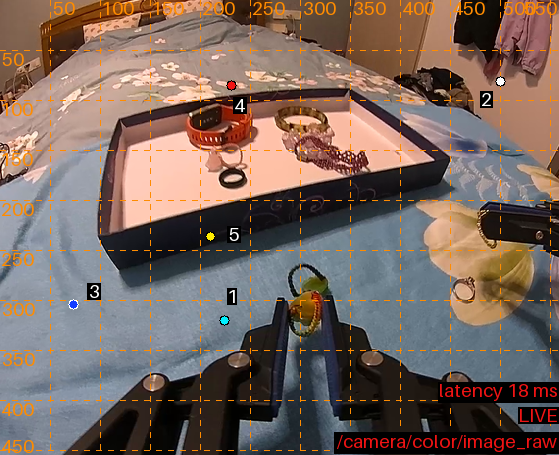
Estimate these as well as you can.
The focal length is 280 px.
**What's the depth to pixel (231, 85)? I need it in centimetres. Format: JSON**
{"estimate_cm": 62.6}

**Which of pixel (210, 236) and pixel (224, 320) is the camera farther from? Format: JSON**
{"estimate": "pixel (210, 236)"}

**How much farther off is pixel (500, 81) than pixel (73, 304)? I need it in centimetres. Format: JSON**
{"estimate_cm": 92.0}

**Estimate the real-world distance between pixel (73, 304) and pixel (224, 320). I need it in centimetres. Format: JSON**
{"estimate_cm": 10.4}

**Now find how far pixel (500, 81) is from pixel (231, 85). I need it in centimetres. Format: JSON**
{"estimate_cm": 152.2}

